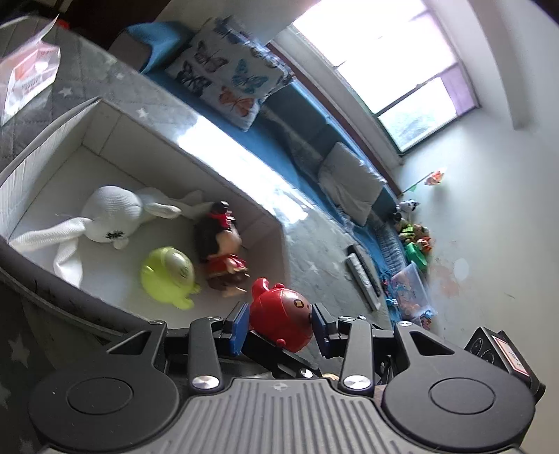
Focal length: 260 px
Tell me if pixel (292, 131) is beyond 2.3 metres from the camera. True or false?
=> False.
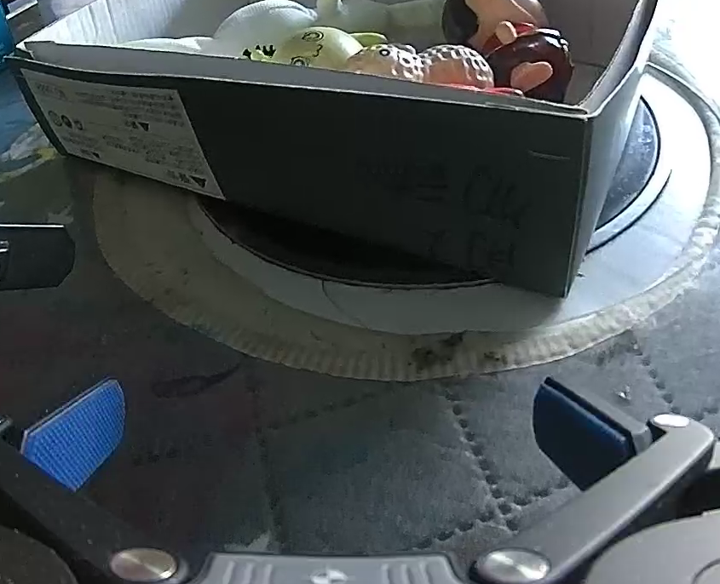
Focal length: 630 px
Tell me if pixel (599, 477) is beyond 0.25 metres from the camera. True or false?
=> False.
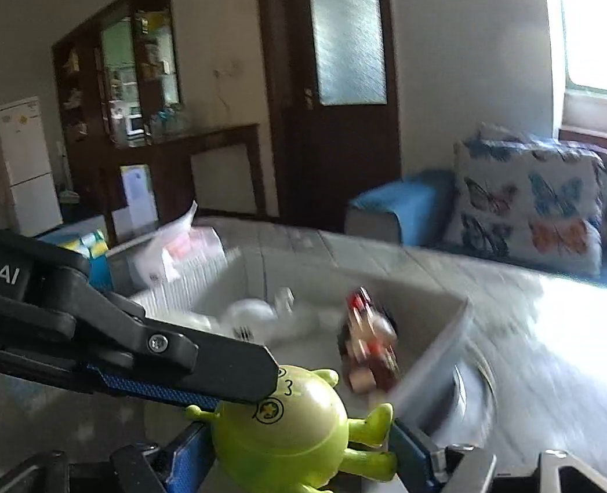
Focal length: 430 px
Tell me if pixel (182, 366) is beyond 0.3 metres from the camera. True or false?
=> False.
